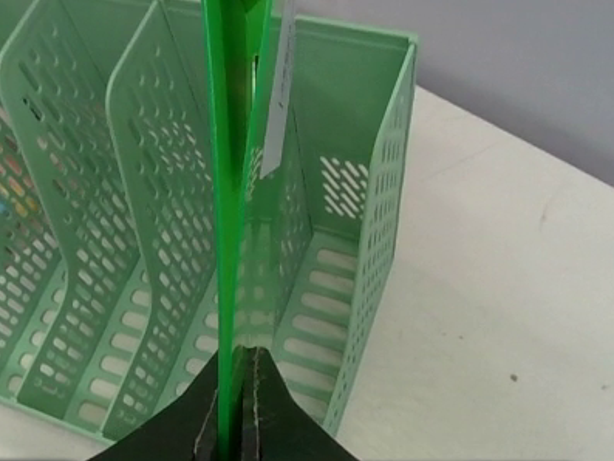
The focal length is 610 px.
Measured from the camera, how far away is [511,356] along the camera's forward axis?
53.1 centimetres

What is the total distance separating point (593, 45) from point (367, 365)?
323 mm

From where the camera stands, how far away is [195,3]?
0.38m

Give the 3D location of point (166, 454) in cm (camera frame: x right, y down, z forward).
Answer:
(-1.9, 3.0, 7.9)

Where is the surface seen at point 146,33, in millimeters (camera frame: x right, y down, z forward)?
(-98, -119, 374)

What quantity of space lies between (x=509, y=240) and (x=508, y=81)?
0.508 ft

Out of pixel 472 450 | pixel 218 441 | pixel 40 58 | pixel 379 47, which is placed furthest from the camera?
pixel 472 450

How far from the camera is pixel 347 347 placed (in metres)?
0.43

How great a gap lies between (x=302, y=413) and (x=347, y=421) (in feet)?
1.44

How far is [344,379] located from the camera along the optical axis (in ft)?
1.53

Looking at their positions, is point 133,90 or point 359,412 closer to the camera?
point 133,90

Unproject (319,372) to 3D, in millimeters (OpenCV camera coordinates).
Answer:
(11, 126, 533)

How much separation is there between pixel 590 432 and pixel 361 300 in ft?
0.77

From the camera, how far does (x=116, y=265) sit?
0.56 meters

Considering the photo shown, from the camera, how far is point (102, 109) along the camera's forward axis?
482mm

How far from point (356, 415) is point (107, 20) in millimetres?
364

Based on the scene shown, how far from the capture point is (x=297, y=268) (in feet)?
1.88

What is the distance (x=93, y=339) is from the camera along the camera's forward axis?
553 millimetres

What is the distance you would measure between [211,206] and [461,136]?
10.86 inches

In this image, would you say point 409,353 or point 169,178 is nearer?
point 169,178

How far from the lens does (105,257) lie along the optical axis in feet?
1.77

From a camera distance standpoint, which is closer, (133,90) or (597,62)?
(133,90)

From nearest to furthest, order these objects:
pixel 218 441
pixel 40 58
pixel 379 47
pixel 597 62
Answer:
pixel 218 441, pixel 379 47, pixel 40 58, pixel 597 62
